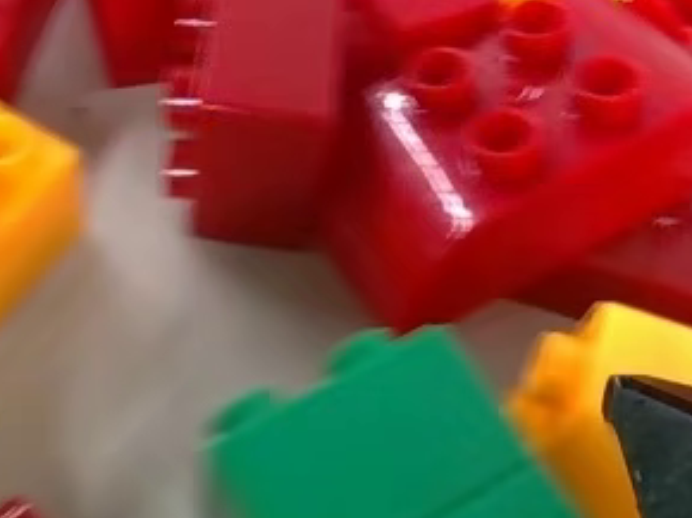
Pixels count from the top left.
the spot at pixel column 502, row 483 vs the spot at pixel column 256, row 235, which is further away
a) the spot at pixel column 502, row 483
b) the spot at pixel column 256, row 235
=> b) the spot at pixel column 256, row 235
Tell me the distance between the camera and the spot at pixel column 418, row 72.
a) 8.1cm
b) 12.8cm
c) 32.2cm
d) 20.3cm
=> b) 12.8cm
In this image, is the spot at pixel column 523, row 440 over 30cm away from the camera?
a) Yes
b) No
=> b) No
